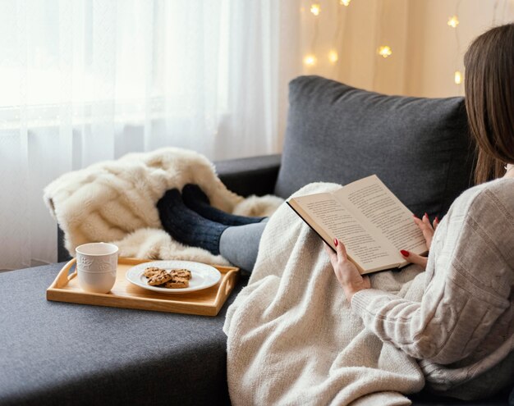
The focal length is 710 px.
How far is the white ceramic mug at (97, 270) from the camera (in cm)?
165.6
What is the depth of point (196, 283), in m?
1.788
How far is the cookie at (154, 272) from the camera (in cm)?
175.4
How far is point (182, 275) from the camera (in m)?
1.753
